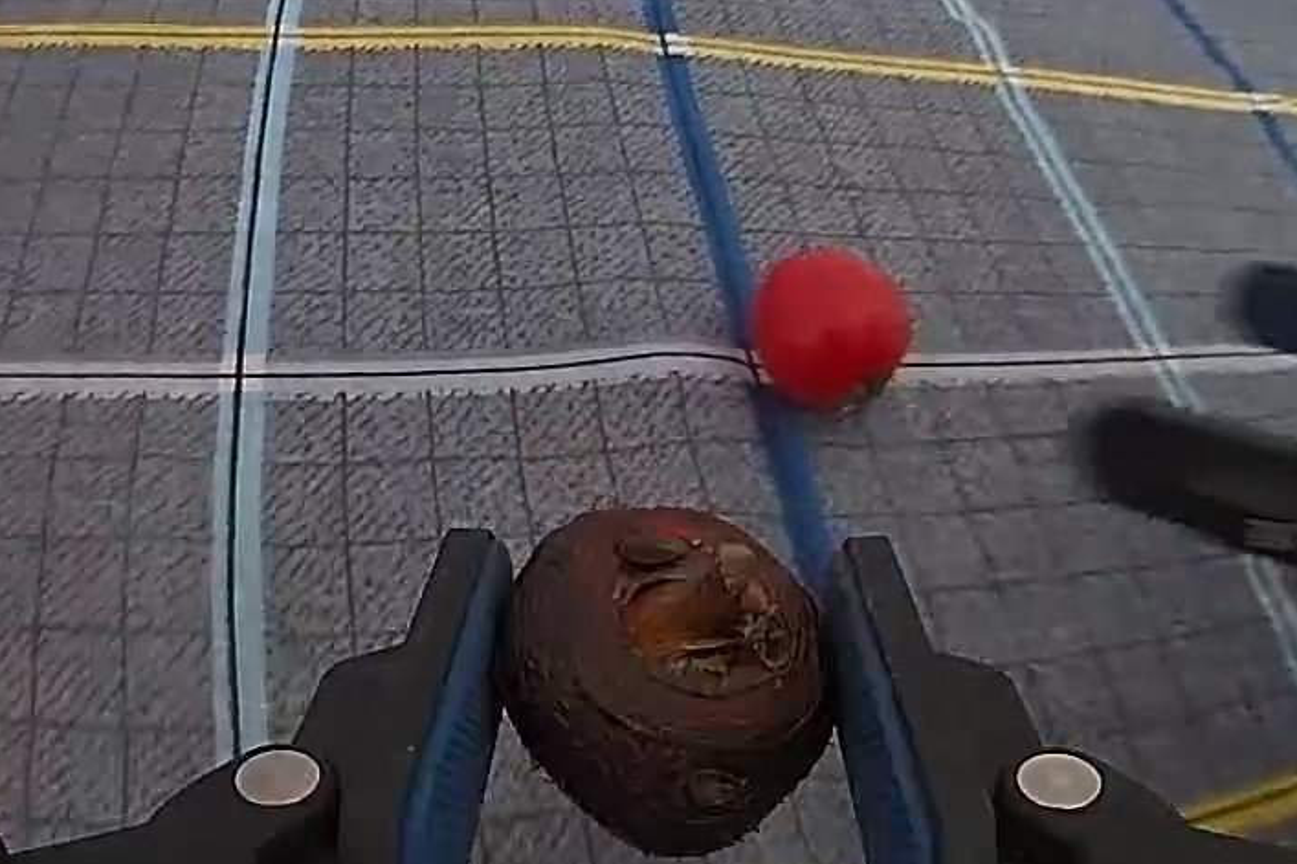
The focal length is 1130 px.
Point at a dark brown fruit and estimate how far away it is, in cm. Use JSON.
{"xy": [661, 646], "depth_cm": 10.3}
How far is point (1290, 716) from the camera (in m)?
0.190
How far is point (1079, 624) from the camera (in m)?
0.199
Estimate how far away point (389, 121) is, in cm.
26.2
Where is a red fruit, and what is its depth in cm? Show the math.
Pixel: (824, 323)
Edge pixels: (794, 256), (865, 397)
Apparent size = √((865 − 794)² + (397 − 256)²) = 158 px
Actual size ≈ 3.0 cm
Distance from the camera = focal length × actual size / apparent size = 1130 × 3.0 / 158 = 21.5 cm
